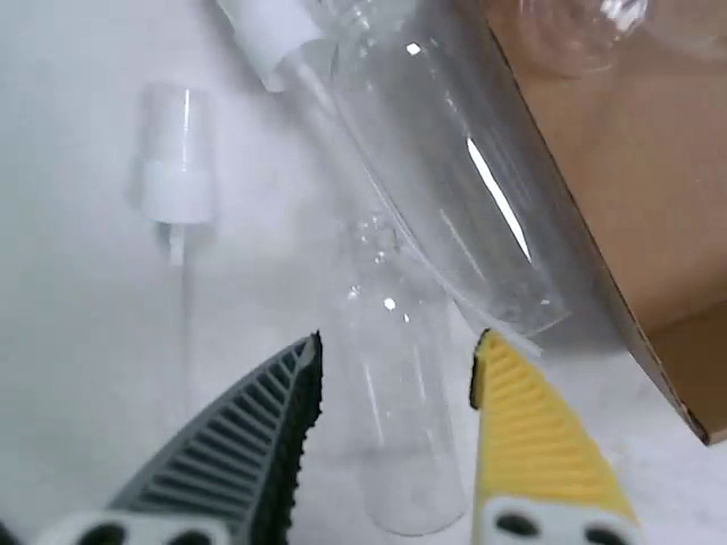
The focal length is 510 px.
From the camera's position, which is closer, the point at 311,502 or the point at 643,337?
the point at 643,337

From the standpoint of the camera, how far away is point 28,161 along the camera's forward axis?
18.3 centimetres

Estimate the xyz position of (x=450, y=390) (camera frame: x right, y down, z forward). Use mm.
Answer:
(34, 46, 203)

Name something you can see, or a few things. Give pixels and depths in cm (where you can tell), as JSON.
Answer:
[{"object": "cardboard box", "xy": [637, 193], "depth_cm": 17.8}, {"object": "clear bottle", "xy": [393, 387]}]

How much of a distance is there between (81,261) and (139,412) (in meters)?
0.067

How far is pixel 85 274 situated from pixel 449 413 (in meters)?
0.151

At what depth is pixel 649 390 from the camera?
0.198 meters

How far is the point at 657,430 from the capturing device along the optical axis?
20.4 cm

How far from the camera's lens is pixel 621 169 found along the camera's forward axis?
0.576ft

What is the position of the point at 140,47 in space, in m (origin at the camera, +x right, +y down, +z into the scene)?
(-0.074, -0.074, 0.169)

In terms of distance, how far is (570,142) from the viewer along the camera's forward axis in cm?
17.4

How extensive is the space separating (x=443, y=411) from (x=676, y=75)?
14.4 cm

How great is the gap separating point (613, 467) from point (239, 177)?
186 millimetres

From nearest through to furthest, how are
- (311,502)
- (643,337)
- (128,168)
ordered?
1. (643,337)
2. (128,168)
3. (311,502)

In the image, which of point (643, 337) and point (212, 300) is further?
point (212, 300)

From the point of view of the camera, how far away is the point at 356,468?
0.217m

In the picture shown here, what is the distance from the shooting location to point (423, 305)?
193 mm

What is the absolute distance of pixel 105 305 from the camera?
0.655 feet
